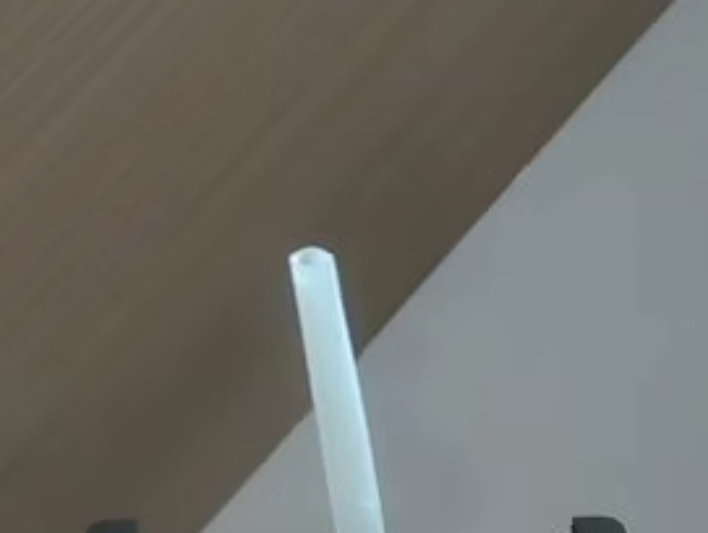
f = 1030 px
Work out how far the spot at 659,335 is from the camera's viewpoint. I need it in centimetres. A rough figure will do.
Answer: 79 centimetres from the camera.
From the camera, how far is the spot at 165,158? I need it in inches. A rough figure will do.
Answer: 21 inches.
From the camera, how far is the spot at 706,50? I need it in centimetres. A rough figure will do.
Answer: Roughly 85 centimetres.
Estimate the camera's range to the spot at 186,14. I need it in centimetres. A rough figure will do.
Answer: The depth is 48 centimetres.
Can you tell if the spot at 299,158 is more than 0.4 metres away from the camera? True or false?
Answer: true
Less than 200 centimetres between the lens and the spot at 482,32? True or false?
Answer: true
